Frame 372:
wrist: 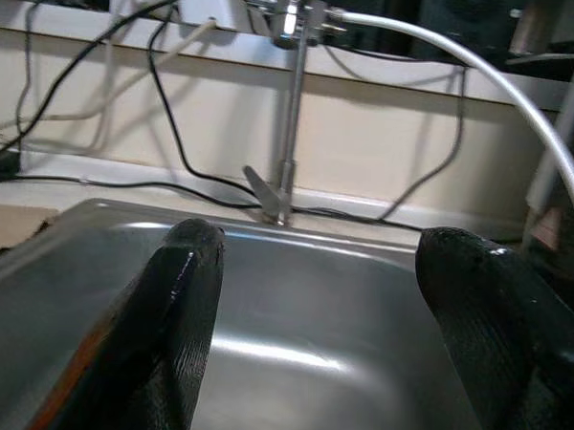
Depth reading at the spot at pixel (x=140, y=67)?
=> 51.4 centimetres.
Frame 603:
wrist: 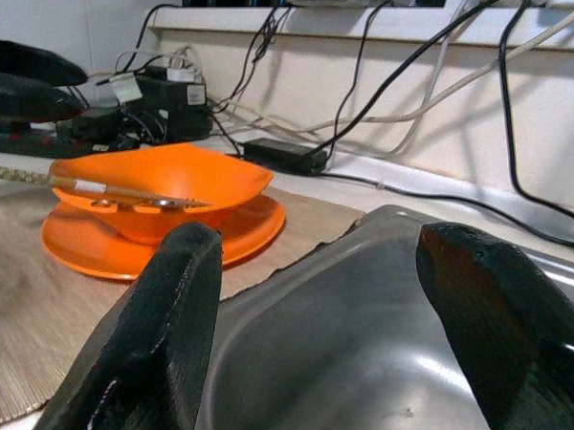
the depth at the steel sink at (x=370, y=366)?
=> 43.5 centimetres.
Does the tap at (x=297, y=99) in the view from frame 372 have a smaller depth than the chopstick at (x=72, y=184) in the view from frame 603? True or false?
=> False.
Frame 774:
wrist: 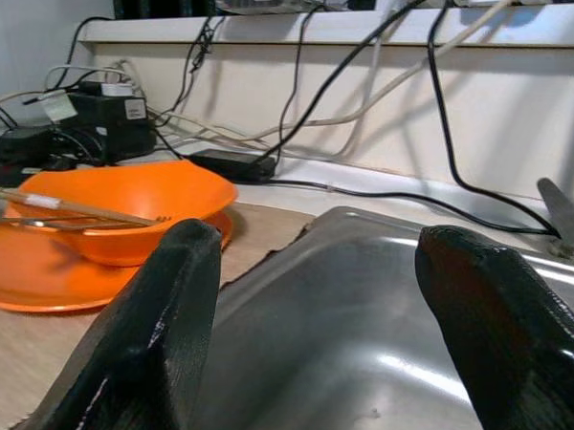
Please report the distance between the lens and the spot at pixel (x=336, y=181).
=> 55.1 centimetres.
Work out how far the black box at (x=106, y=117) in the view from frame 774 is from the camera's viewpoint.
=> 64.7 centimetres.
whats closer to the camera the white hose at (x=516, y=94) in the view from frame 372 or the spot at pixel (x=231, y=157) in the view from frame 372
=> The white hose at (x=516, y=94) in the view from frame 372.
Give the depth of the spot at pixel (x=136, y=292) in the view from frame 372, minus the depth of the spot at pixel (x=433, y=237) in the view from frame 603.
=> -3.0 centimetres.
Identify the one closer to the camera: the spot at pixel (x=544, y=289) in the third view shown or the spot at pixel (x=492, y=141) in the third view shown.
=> The spot at pixel (x=544, y=289) in the third view shown.
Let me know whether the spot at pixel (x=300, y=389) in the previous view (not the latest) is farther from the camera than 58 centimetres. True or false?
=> False.
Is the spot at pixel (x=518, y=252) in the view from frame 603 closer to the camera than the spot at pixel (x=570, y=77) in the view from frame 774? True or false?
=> True.
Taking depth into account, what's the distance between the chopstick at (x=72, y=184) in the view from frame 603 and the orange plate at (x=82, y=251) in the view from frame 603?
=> 5.8 centimetres.
